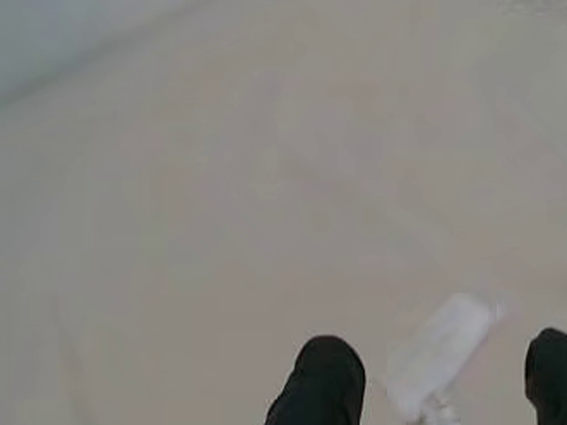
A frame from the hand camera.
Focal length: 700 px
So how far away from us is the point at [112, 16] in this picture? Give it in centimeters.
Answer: ~103.6 cm.
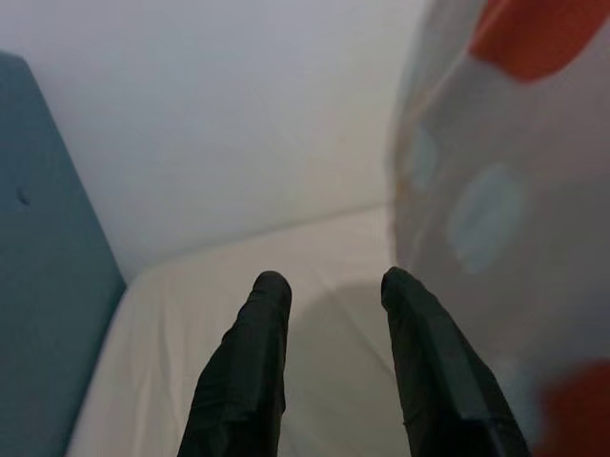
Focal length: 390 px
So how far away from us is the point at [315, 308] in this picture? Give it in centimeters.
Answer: ~61.4 cm.
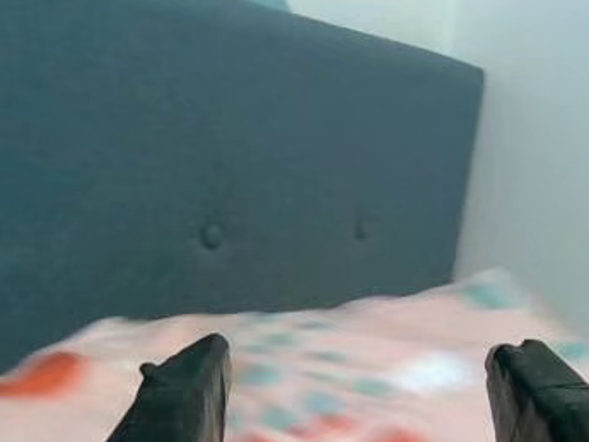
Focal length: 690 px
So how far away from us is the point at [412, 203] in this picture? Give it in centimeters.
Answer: ~81.6 cm.
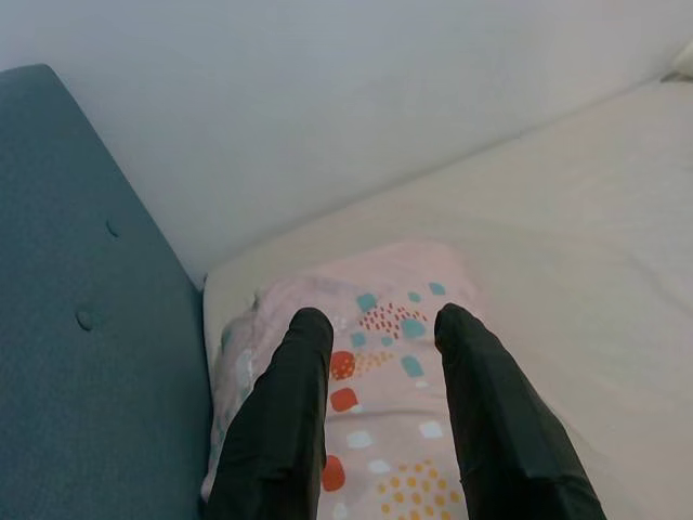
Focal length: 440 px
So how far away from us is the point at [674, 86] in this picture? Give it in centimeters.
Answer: ~105.9 cm.
